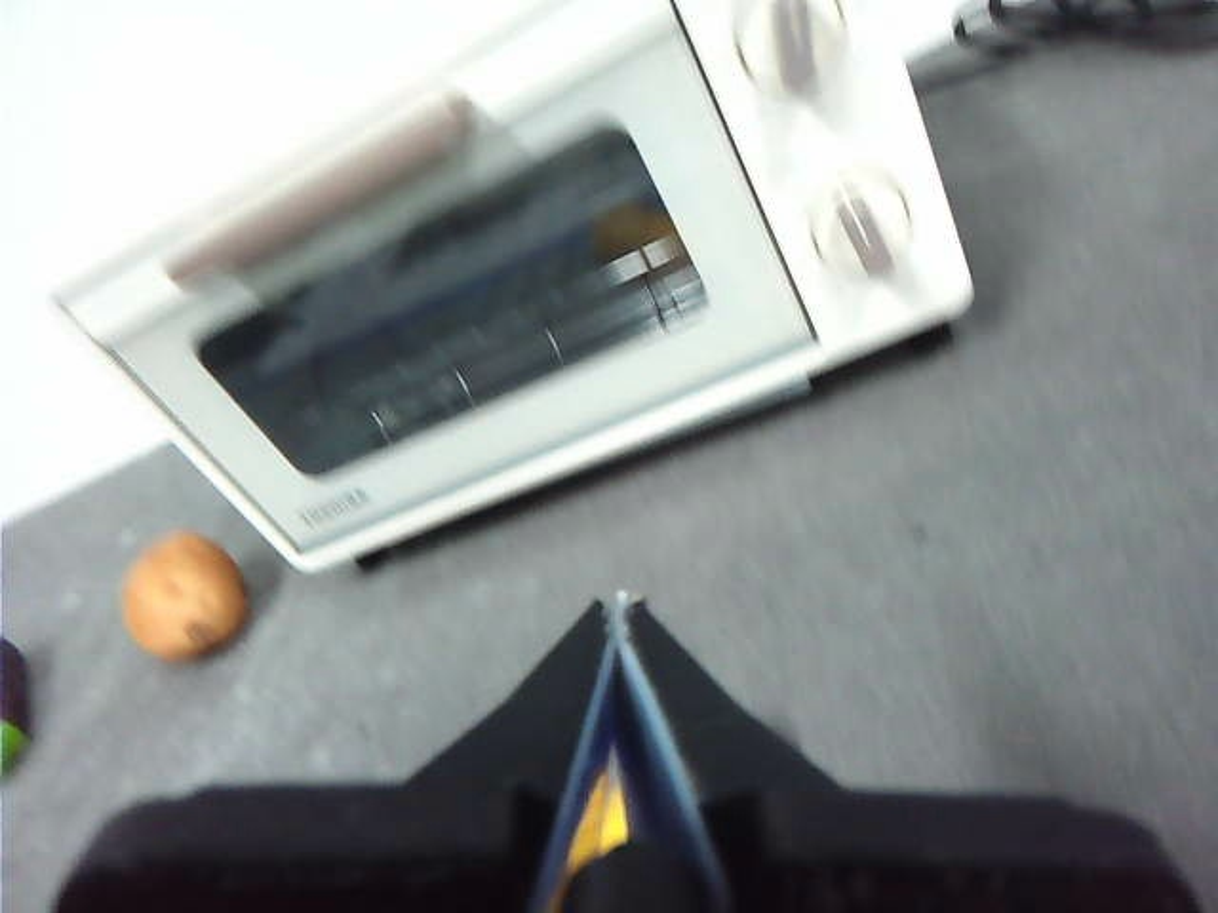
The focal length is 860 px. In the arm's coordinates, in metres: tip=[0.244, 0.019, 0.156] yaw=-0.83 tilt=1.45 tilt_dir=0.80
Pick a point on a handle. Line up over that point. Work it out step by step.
Handle: at (326, 187)
Spot straight below the gripper: below the image
Gap right in the image ≈ -0.090 m
Gap up in the image ≈ 0.220 m
Image right, in the arm's axes = (cos(yaw), sin(yaw)) = (cos(-0.83), sin(-0.83)) = (0.675, -0.738)
Image up, in the arm's axes = (-sin(yaw), cos(yaw)) = (0.738, 0.675)
Move = gap right × image right + gap up × image up = -0.090 × (0.675, -0.738) + 0.220 × (0.738, 0.675) = (0.102, 0.215) m
Target = tip + move = (0.244, 0.019) + (0.102, 0.215) = (0.346, 0.234) m
Distance to move = √(0.102² + 0.215²) = 0.238 m
Already lined up (within 0.02 m)? 0.238 ≥ 0.02, so no
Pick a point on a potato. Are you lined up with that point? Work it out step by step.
Potato: at (183, 596)
Spot straight below the gripper: below the image
Gap right in the image ≈ -0.310 m
Gap up in the image ≈ 0.274 m
Image right, in the arm's axes = (cos(yaw), sin(yaw)) = (cos(-0.83), sin(-0.83)) = (0.675, -0.738)
Image up, in the arm's axes = (-sin(yaw), cos(yaw)) = (0.738, 0.675)
Move = gap right × image right + gap up × image up = -0.310 × (0.675, -0.738) + 0.274 × (0.738, 0.675) = (-0.007, 0.414) m
Target = tip + move = (0.244, 0.019) + (-0.007, 0.414) = (0.237, 0.433) m
Distance to move = √((-0.007)² + 0.414²) = 0.414 m
Lined up (within 0.02 m)? 0.414 ≥ 0.02, so no
